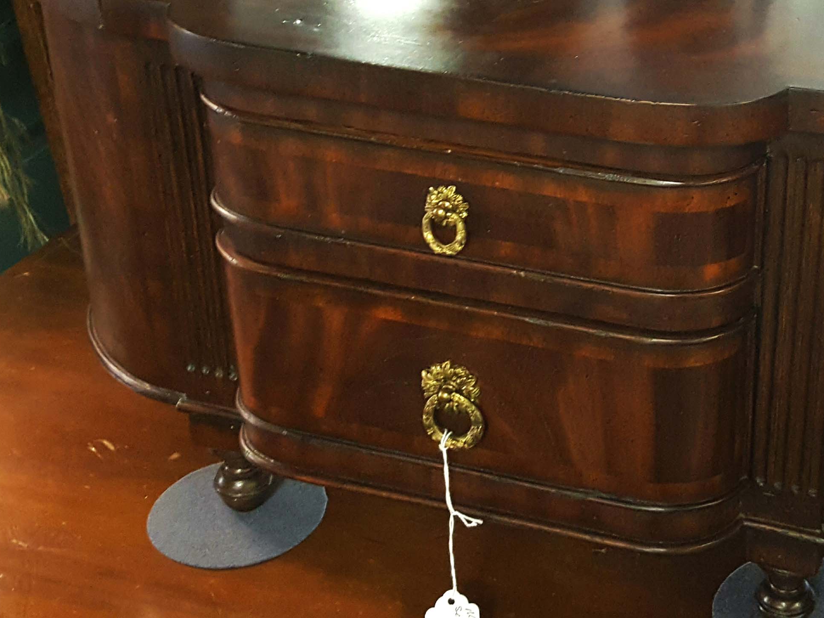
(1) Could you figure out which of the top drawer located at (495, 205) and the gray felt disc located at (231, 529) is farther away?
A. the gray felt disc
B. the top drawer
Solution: A
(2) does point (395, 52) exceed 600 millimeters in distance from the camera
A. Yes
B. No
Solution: A
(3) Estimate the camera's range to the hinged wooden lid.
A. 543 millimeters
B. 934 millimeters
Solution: B
